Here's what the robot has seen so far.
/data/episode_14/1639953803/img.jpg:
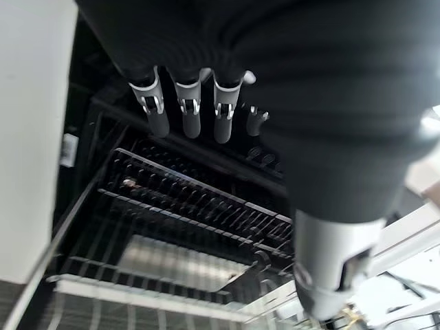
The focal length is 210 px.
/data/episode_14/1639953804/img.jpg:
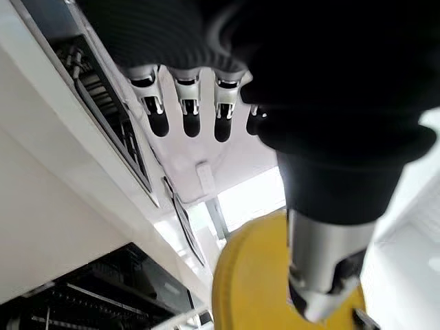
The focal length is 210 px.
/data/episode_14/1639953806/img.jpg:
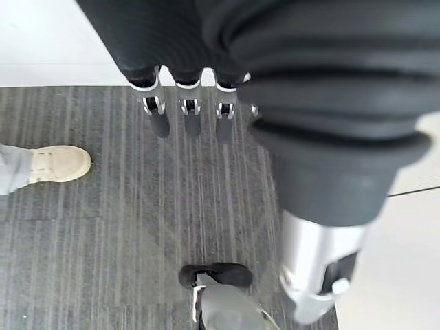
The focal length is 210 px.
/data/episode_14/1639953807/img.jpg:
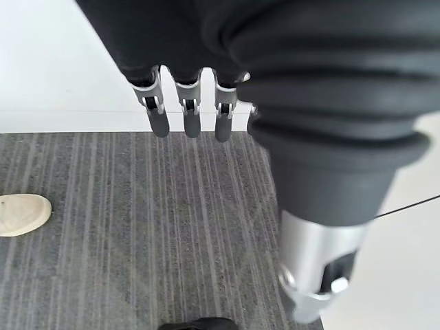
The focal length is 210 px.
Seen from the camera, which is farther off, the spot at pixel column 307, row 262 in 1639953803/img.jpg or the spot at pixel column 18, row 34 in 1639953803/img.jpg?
spot at pixel column 18, row 34 in 1639953803/img.jpg
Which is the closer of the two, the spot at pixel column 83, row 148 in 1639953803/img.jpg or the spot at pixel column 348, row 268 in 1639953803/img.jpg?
spot at pixel column 348, row 268 in 1639953803/img.jpg
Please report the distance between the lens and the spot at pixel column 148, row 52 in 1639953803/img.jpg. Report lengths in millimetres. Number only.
77
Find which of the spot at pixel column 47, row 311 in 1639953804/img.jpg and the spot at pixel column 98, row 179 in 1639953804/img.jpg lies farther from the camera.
spot at pixel column 47, row 311 in 1639953804/img.jpg
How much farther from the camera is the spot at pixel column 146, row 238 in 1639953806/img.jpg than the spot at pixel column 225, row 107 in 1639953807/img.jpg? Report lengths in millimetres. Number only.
456
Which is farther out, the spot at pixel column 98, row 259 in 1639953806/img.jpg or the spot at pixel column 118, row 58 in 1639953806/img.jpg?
spot at pixel column 98, row 259 in 1639953806/img.jpg
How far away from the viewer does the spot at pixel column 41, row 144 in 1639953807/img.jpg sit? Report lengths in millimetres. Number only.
638
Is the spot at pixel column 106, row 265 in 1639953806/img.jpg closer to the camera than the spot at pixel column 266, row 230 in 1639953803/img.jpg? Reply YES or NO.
NO
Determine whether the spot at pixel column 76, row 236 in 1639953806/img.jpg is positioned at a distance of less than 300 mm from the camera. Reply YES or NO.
NO
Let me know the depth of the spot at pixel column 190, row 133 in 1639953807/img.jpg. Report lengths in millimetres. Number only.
175
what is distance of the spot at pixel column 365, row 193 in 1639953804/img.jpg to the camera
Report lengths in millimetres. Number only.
47
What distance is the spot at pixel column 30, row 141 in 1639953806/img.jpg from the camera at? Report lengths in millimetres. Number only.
630
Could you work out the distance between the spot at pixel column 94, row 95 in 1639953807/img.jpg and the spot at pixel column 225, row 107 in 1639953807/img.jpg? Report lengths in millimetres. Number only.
575
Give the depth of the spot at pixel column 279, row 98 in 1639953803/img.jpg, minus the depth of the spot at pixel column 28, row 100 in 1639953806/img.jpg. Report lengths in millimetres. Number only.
-603
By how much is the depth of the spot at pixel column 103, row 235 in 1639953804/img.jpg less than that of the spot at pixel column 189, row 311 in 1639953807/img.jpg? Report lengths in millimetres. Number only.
209
